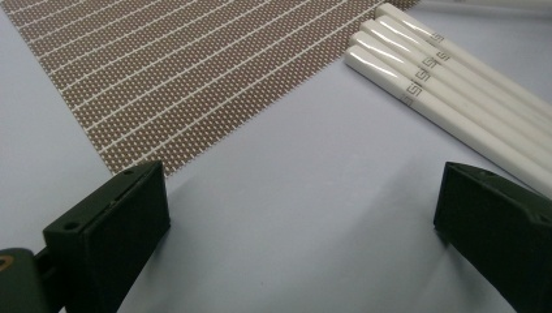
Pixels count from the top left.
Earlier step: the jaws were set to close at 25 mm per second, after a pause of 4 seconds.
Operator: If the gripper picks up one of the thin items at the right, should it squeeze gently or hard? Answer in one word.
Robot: Gently
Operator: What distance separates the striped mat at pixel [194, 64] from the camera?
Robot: 12.6 centimetres
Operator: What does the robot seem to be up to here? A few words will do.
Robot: Probably handling chopsticks or setting a table
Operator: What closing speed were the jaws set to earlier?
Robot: 25 mm per second
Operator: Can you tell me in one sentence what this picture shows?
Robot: Two dark gripper jaws are held open over a pale grey surface, with a brown and white striped mat on one side and a row of pale, chopstick-like sticks on the other.
